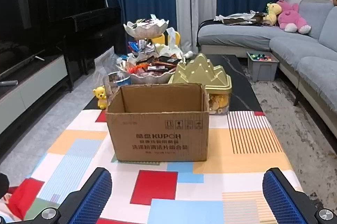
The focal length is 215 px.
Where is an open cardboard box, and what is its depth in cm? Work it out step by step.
Pixel: (159, 126)
Edge pixels: (107, 124), (208, 122)
Span in the image = √((208 - 107)² + (124 - 122)²) = 101 px
Real span ≈ 23.1 cm
Distance from the camera = focal length · real span / span in the image = 215 · 23.1 / 101 = 49.2 cm
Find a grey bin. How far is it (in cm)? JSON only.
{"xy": [262, 66], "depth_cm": 188.2}
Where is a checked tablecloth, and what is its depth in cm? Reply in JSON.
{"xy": [184, 216], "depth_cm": 39.4}
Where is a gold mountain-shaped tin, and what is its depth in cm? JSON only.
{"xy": [202, 74], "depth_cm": 67.7}
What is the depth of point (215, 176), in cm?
48.8
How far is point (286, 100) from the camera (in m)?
1.622
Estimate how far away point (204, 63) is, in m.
0.677
